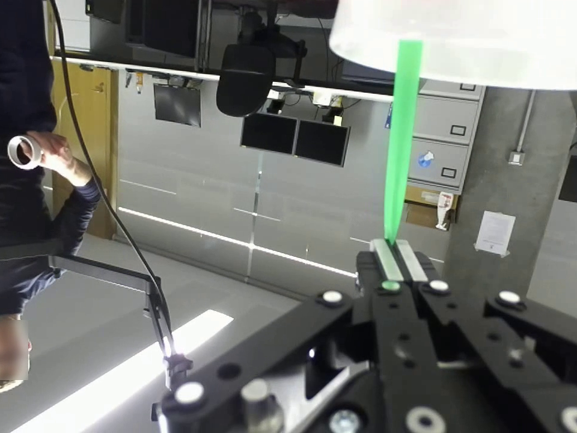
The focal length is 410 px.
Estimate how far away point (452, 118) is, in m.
2.877
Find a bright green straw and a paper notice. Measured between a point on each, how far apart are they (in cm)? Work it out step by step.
Bright green straw: pixel (399, 176), depth ≈ 16.2 cm
Paper notice: pixel (496, 230), depth ≈ 299.2 cm
Difference across the image ≈ 132.8 cm
Depth difference = 299.2 - 16.2 = 283.0 cm
Distance = √(difference across the image² + depth difference²) = √(132.8² + 283.0²) = 312.6 cm
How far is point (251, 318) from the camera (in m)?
3.521
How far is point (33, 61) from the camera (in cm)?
128.6
